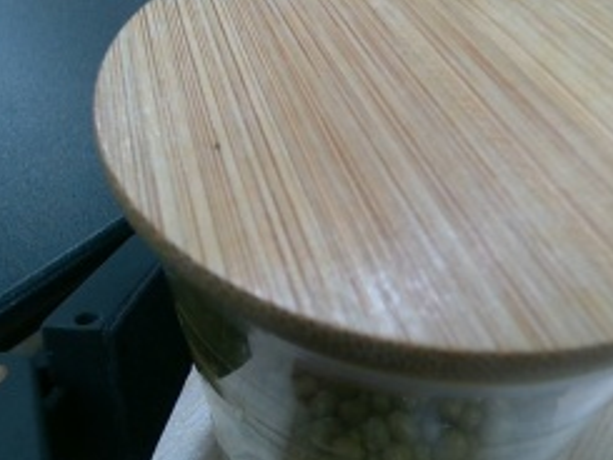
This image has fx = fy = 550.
### Check whether the distance from the camera to the spot at (73, 106) exceeds 40 centimeters.
No.

### What distance separates the spot at (183, 3) from the camera? Tell me briefly.
Roughly 7.4 centimeters from the viewpoint.

### Tell me if the spot at (574, 81) is beyond 3.8 centimeters from the camera.
Yes.

### Judge whether the spot at (3, 168) lies more than 10 centimeters away from the camera.
Yes.

### Tell me the distance from the viewpoint to the spot at (291, 63). Tell me briefly.
Close to 6.3 centimeters.

### Find the distance between the spot at (409, 236) and the camera. Tell me briefly.
About 4.6 centimeters.

### Please estimate how far the spot at (3, 168) lies from the spot at (73, 106). Tell me briefly.
Just about 3.0 centimeters.

